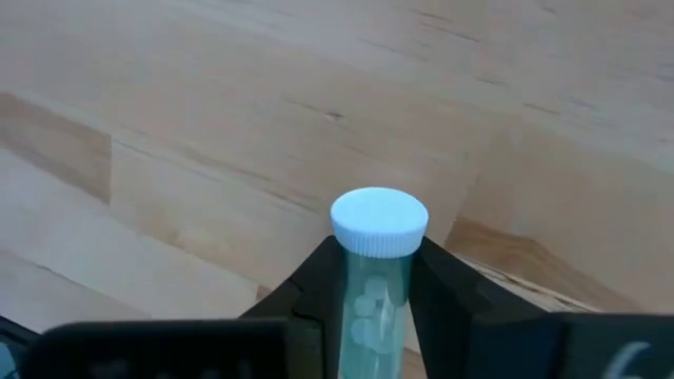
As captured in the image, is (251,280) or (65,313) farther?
(65,313)

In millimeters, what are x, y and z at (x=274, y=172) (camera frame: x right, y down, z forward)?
(-23, -6, 114)

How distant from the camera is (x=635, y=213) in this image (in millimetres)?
93

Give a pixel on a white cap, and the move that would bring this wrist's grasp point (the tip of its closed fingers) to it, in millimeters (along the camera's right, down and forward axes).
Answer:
(379, 220), offset (-1, -11, -19)

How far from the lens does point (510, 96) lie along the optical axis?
90 millimetres

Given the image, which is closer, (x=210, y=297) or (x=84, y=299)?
(x=210, y=297)

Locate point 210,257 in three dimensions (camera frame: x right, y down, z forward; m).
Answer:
(-0.053, 0.026, 0.134)

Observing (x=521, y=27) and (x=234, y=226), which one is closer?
(x=521, y=27)

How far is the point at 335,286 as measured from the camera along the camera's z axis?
0.260 feet

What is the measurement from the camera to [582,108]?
8.7 centimetres

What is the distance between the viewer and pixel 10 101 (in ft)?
0.43

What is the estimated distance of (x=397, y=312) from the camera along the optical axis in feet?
0.33

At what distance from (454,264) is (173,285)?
0.393ft

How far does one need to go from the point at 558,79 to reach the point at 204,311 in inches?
5.96

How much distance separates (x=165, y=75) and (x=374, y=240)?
0.286 feet

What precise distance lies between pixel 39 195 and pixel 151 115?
0.07 meters

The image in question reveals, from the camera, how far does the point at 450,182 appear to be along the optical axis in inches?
4.01

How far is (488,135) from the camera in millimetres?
95
